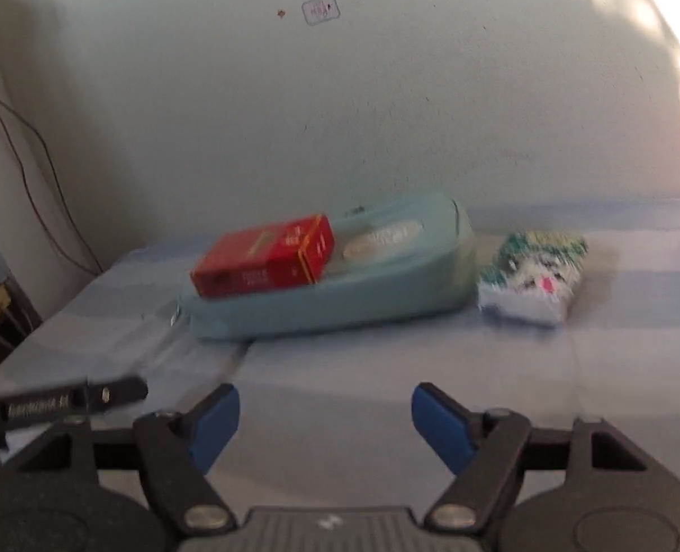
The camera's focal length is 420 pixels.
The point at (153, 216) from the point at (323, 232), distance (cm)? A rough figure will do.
38 centimetres.
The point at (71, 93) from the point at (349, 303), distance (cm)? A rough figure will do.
53 centimetres.
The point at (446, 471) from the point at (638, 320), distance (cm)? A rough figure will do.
14 centimetres.
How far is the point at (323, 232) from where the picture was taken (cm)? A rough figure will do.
28 centimetres.
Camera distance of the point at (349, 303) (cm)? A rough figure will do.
26 centimetres.
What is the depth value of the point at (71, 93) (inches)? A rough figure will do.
19 inches.
